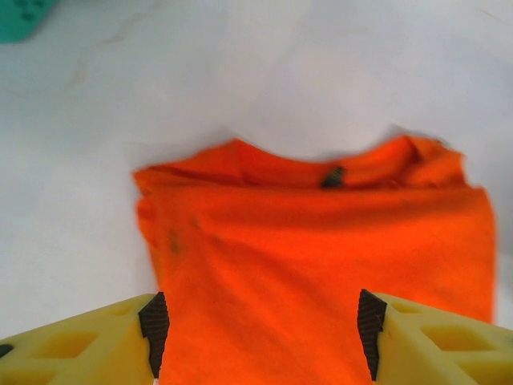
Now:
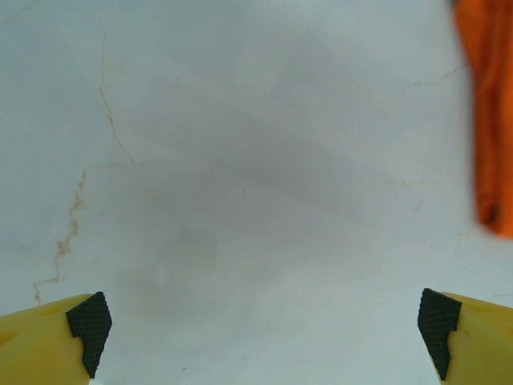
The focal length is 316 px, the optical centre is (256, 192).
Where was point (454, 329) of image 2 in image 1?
on the gripper
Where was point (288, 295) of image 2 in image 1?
out of view
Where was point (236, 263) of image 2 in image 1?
out of view
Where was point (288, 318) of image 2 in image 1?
out of view
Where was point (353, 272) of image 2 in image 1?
out of view
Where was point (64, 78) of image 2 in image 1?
out of view
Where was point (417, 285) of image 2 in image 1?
out of view
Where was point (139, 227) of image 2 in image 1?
out of view
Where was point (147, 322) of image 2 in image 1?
out of view
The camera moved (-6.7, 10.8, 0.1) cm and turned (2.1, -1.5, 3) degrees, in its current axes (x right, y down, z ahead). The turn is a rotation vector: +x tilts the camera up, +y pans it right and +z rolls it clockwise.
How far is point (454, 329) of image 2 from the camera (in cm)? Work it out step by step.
Same point in image 1: it moves with the camera, so can't triangulate
Estimated depth ~ 7.7 cm
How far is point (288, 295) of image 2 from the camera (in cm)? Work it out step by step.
Same point in image 1: out of view, so can't triangulate
Estimated depth ~ 17.7 cm
